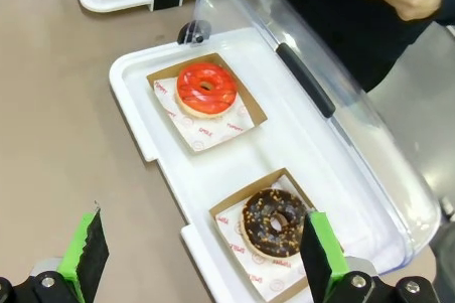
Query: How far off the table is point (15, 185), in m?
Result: 0.000 m
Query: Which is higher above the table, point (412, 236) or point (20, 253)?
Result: point (412, 236)
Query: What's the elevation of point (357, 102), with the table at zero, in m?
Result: 0.191 m
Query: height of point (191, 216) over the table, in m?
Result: 0.015 m
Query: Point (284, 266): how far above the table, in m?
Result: 0.026 m
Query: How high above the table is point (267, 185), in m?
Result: 0.030 m
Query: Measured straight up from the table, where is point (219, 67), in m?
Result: 0.042 m
